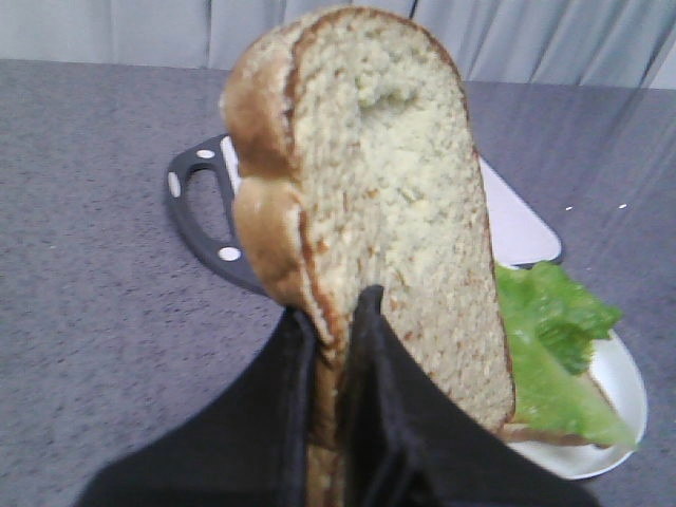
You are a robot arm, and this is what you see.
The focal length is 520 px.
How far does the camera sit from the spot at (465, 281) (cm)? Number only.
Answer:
16.4
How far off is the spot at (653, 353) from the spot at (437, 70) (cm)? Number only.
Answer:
37.6
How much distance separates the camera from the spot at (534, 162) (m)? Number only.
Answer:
0.656
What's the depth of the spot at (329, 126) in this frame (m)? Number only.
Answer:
0.114
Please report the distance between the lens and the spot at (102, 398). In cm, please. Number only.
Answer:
30.0
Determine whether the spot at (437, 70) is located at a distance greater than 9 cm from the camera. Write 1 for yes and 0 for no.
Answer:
1
